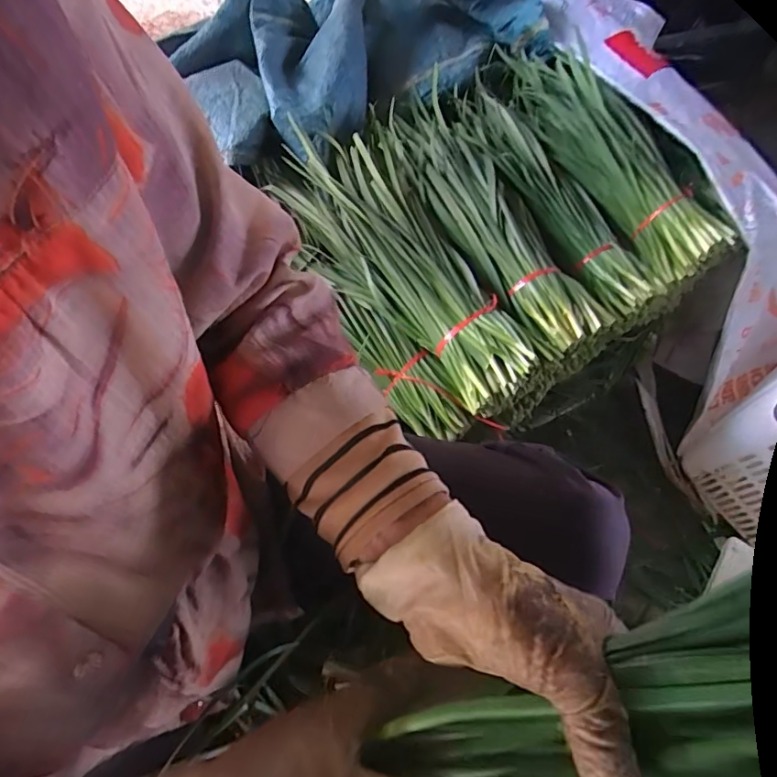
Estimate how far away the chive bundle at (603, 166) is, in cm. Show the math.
Edges: (523, 53), (700, 266)
Real size ≈ 36.8 cm
Apparent size = √((700 − 523)² + (266 − 53)²) = 277 px
Focal length ≈ 520 px
Depth = focal length × real size / apparent size = 520 × 36.8 / 277 = 69.1 cm
